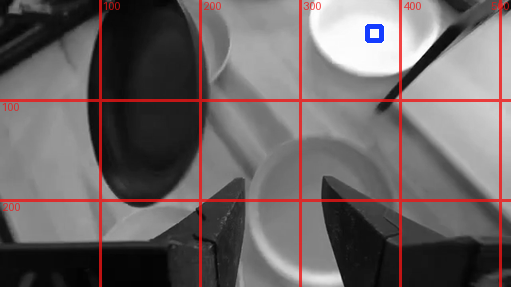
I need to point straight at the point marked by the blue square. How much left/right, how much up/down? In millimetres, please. 168 mm to the right, then 76 mm up
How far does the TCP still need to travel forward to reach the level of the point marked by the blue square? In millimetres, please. 346 mm
